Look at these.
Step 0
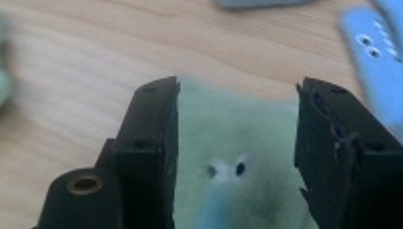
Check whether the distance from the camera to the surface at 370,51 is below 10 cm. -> no
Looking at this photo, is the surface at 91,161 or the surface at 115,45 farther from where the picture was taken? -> the surface at 115,45
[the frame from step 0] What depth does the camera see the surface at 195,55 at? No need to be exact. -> approximately 19 cm
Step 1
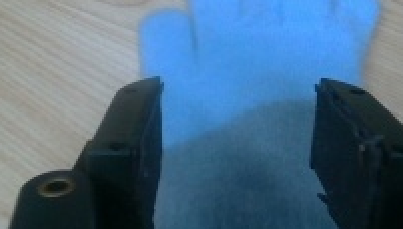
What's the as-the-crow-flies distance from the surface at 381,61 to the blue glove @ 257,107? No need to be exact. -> approximately 6 cm
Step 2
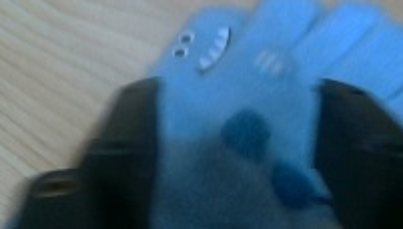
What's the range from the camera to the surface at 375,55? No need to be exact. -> approximately 13 cm
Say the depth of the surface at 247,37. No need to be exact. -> approximately 13 cm
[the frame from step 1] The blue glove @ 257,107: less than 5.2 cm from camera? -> no
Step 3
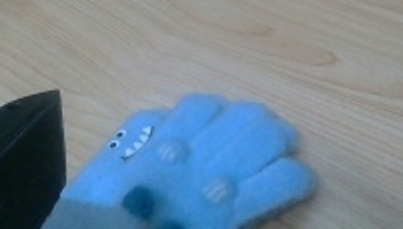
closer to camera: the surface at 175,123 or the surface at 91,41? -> the surface at 175,123
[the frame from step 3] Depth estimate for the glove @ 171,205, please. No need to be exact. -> approximately 18 cm
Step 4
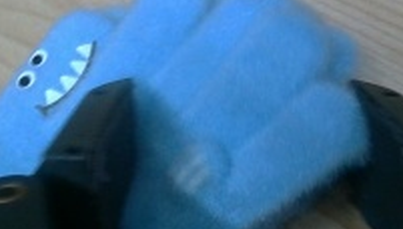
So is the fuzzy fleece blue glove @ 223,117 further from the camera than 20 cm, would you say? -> no
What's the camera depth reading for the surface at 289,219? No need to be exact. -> approximately 10 cm
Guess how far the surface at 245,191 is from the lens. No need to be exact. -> approximately 8 cm
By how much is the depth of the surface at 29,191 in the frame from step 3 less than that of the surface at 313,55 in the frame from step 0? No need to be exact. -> 12 cm
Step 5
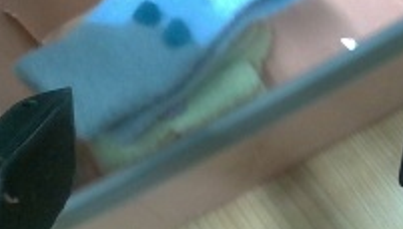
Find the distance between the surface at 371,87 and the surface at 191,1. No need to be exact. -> approximately 9 cm
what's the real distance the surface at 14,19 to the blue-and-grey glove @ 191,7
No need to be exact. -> approximately 14 cm
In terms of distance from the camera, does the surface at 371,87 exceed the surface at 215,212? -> no
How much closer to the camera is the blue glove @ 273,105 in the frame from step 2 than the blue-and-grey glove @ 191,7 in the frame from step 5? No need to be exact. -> 10 cm
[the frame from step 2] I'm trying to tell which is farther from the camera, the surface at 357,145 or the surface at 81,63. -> the surface at 81,63
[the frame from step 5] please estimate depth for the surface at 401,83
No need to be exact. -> approximately 19 cm
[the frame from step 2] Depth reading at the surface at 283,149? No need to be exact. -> approximately 10 cm
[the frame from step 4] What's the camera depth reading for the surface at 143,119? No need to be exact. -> approximately 9 cm
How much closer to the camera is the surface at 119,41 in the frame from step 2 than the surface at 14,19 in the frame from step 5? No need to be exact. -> 12 cm
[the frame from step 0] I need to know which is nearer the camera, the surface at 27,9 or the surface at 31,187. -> the surface at 31,187
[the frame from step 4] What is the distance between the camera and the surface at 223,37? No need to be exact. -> approximately 9 cm
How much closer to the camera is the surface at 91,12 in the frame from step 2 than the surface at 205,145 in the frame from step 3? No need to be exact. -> 3 cm
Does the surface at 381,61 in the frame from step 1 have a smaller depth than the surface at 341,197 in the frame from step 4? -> no
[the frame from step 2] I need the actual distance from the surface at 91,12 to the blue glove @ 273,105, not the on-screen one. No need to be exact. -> approximately 10 cm
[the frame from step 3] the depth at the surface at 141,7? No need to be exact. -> approximately 28 cm
